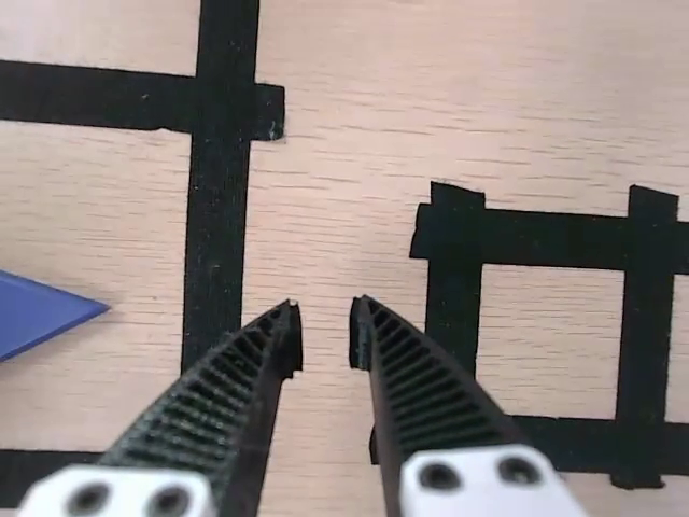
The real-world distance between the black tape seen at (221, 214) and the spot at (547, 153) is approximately eleven centimetres.
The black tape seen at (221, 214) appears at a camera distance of sixteen centimetres.
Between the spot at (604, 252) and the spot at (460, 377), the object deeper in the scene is the spot at (604, 252).
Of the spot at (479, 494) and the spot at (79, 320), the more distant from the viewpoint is the spot at (79, 320).
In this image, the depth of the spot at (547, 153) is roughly seventeen centimetres.
